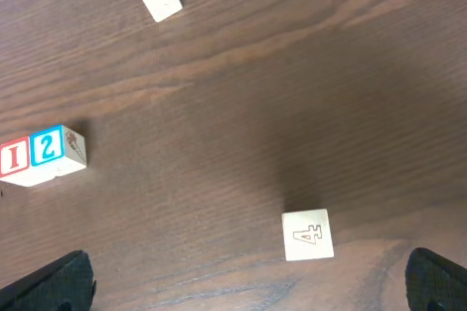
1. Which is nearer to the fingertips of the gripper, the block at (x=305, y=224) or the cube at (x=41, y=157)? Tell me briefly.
That would be the block.
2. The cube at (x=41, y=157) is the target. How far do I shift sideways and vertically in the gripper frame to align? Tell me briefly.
It's 0.163 m left and 0.034 m down.
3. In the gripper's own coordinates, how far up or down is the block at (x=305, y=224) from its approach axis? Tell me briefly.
It's 0.053 m down.
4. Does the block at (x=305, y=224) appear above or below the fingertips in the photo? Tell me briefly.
In the photo, the block at (x=305, y=224) is above the fingertips.
